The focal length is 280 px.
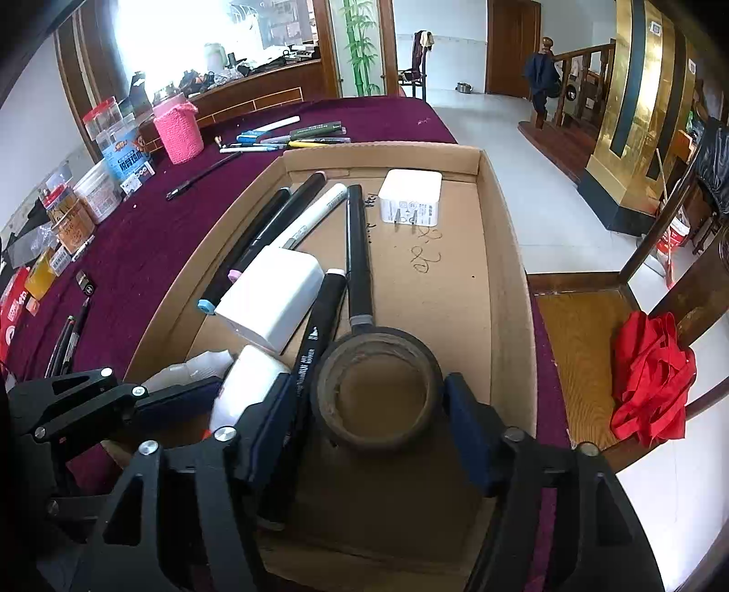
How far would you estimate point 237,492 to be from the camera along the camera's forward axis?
0.06 metres

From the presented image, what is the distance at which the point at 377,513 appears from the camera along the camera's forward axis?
0.10m

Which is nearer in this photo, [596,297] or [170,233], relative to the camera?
[170,233]

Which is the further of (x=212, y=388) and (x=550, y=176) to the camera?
(x=550, y=176)

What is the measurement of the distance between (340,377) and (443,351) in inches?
2.23

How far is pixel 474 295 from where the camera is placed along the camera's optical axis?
163 mm

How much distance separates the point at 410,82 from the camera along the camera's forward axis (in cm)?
226.7

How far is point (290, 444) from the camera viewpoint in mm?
114

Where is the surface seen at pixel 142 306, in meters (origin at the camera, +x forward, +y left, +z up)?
(0.205, 0.213, 0.001)

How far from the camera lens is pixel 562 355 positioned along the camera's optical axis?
412 mm

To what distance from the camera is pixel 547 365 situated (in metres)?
0.14

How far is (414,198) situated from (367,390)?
0.14 m

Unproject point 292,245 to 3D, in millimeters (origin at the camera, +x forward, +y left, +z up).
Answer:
(200, 55, 47)

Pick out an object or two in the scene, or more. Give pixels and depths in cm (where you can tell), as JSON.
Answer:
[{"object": "red cloth", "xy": [652, 374]}, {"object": "black tape roll", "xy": [378, 392], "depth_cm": 13.4}, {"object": "white bottle", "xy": [246, 383], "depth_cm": 12.0}, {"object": "pink knitted holder", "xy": [178, 132], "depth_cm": 36.2}]

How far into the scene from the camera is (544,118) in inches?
79.22

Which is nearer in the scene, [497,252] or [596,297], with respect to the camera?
[497,252]

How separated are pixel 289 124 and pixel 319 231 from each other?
1.241 feet

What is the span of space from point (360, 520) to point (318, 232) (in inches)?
7.73
